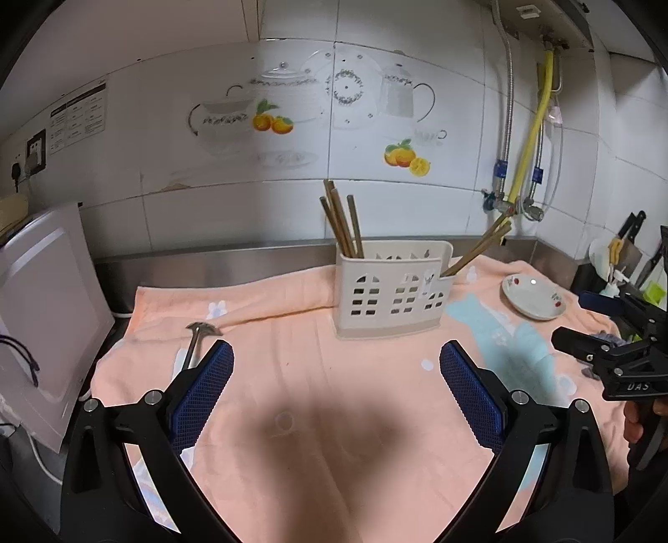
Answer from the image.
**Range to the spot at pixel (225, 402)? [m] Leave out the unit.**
0.268

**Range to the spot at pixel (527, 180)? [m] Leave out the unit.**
0.481

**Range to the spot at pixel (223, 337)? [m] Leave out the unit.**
0.362

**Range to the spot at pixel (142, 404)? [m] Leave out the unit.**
0.057

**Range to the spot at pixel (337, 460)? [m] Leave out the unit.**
0.218

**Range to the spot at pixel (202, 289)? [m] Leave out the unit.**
0.412

